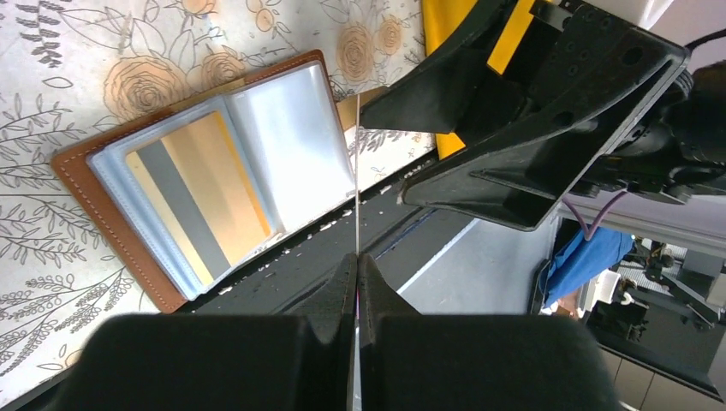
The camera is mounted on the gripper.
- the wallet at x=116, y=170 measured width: 10.0 cm
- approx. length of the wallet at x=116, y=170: 15.6 cm
